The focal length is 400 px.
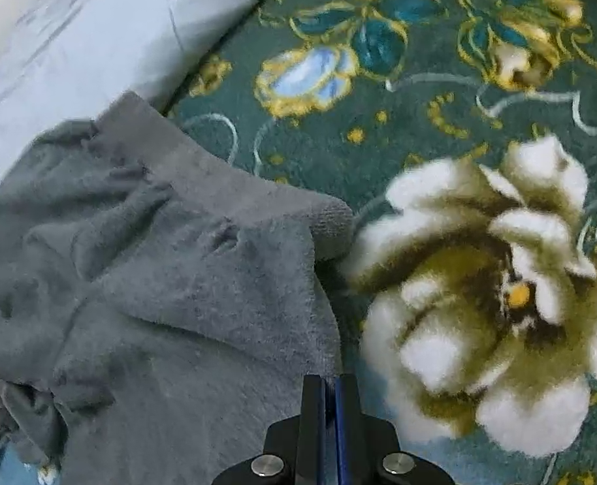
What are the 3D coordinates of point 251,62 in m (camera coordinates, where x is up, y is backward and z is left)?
(0.148, -0.304, 0.039)

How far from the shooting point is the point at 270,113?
0.275 meters

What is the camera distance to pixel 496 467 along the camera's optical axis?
0.479 feet

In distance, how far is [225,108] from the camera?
0.300 meters

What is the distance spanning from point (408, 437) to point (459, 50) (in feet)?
0.736

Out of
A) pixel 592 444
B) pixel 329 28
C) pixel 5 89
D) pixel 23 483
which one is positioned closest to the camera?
pixel 592 444

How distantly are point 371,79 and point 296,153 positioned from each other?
0.069 m

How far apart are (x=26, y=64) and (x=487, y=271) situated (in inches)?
33.72

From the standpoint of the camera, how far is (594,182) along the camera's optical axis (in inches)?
6.35

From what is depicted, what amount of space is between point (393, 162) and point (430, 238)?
1.97 inches

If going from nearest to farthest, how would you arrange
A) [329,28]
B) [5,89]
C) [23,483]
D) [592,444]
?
[592,444]
[329,28]
[23,483]
[5,89]

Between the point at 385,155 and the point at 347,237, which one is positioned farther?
the point at 385,155

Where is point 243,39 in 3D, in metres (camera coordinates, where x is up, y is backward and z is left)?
(0.179, -0.319, 0.049)

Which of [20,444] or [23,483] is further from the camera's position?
[23,483]

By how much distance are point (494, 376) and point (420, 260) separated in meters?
0.068

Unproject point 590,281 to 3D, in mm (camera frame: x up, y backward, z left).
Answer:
(-15, -151, -135)

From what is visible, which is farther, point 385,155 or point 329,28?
point 329,28

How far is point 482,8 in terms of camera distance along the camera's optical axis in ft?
0.716

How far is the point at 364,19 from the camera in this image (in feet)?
0.856

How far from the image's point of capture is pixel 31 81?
1.778ft

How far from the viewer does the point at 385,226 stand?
208mm

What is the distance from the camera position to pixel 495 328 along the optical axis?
0.166m

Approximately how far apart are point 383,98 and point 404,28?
0.063 m
